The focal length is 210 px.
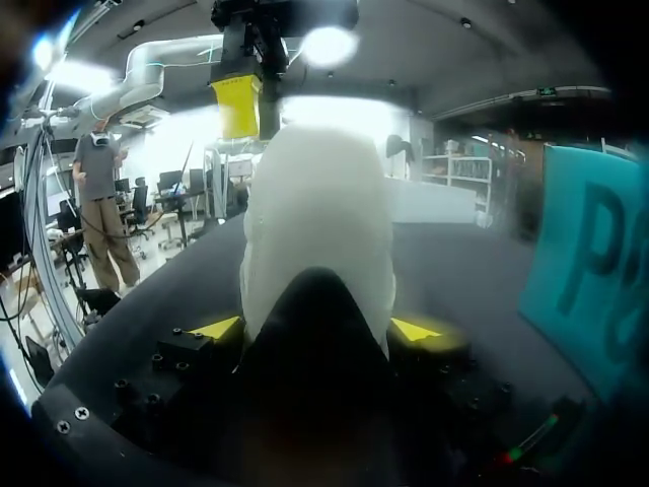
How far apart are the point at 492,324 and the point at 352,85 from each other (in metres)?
4.949

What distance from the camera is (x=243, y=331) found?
0.104 meters

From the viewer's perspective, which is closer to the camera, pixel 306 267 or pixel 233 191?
pixel 306 267

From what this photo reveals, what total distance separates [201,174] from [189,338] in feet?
8.077

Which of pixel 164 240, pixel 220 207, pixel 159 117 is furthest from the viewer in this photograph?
pixel 159 117

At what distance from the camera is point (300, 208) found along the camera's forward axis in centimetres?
7.3

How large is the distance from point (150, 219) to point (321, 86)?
14.560ft

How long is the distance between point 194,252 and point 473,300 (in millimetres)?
357

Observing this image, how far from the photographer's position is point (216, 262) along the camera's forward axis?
25.1 centimetres

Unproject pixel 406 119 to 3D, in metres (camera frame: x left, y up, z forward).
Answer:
(-2.025, 2.909, 3.975)

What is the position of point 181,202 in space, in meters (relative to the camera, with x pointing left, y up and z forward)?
(1.379, 0.444, 1.817)

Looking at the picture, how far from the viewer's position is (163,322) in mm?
131

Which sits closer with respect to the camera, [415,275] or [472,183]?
[415,275]

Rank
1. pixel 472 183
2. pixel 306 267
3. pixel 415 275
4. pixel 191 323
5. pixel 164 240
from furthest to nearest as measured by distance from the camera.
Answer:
pixel 472 183 > pixel 164 240 > pixel 415 275 > pixel 191 323 > pixel 306 267

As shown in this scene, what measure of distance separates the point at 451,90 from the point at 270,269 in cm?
457.6

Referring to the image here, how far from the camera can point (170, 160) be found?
3.779m

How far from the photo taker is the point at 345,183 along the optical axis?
0.072 meters

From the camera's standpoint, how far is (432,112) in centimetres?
343.7

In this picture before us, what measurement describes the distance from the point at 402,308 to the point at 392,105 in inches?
198.21

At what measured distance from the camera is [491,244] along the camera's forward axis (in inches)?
12.91

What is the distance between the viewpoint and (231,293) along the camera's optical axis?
182 millimetres

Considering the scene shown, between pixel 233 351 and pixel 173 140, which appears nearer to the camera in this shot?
pixel 233 351

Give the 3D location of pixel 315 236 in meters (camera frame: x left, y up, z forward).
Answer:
(0.001, 0.003, 0.074)
